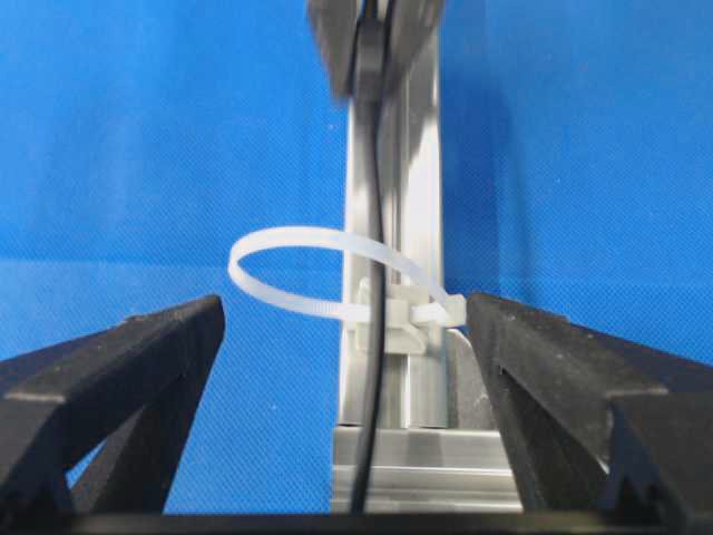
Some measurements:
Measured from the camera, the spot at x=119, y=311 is 9.5 in away.
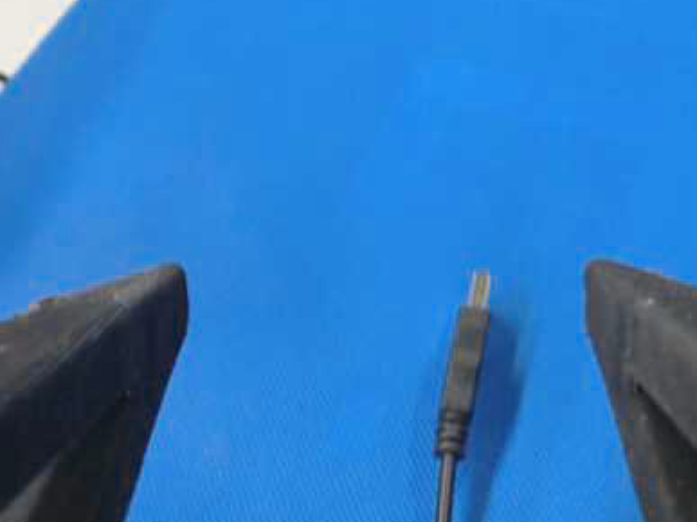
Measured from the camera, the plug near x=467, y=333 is 10.8 in away.
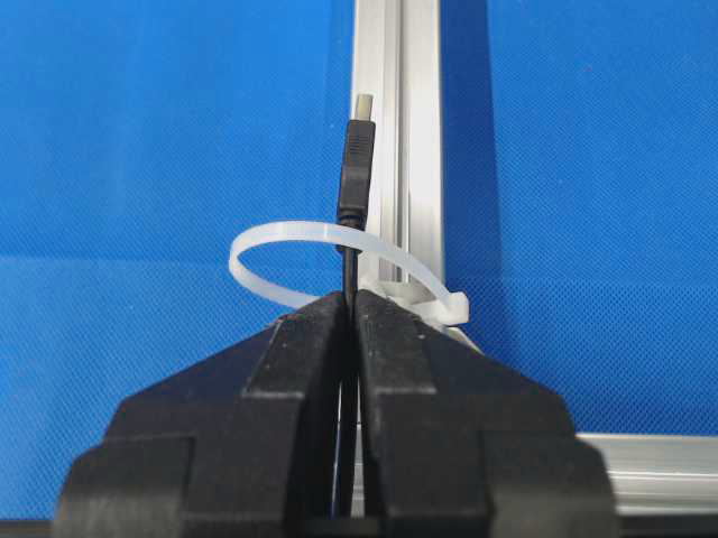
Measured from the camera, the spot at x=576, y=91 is 11.0 in away.
